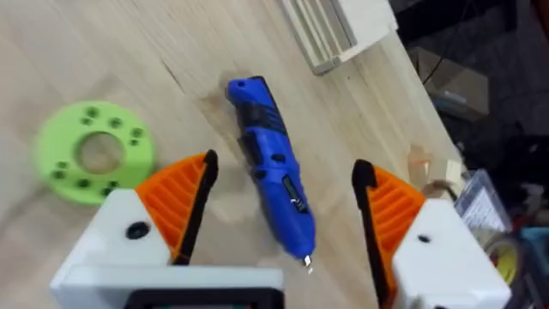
Find the distance between the green disc and the camera. (in millimetres) Tell me briefly. Looks like 269 mm.
Find the distance between the blue handle and the camera. (in millimetres) Tell me briefly. Looks like 319 mm.
Say how far the blue handle at pixel (266,141) is from the green disc at pixel (92,117). (in millimetres) Tell me briefly. Close to 157 mm.
What's the blue handle's width in millimetres? Tell me briefly. My estimate is 47 mm.
I need the length of the blue handle. (in millimetres) Tell me briefly. close to 198 mm
